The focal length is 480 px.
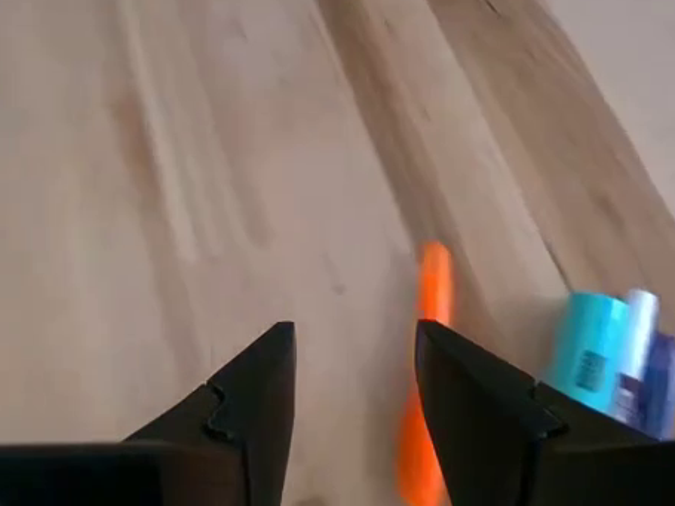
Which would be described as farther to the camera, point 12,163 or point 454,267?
point 12,163

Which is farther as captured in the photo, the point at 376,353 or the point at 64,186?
the point at 64,186

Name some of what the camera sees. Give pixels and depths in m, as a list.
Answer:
- purple marker (657, 383): 0.152 m
- teal marker (591, 343): 0.150 m
- orange marker (419, 456): 0.154 m

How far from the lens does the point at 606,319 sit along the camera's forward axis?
0.497 feet

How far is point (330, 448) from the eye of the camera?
166 mm

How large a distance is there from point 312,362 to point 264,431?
0.104 metres

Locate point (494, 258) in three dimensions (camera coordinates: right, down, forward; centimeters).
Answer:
(5.7, 0.2, 17.7)

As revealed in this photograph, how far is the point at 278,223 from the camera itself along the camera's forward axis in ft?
0.624

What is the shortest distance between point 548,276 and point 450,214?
0.041 m

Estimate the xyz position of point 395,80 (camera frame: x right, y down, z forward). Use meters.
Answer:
(0.024, -0.071, 0.201)

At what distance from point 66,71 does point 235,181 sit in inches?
4.26

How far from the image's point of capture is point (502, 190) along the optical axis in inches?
7.21

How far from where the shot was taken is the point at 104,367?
0.599ft

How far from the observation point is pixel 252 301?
0.183 m

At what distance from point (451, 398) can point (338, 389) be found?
3.64 inches

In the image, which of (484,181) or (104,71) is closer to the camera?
(484,181)

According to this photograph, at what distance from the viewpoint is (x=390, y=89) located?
0.200m

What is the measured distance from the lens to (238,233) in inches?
7.52
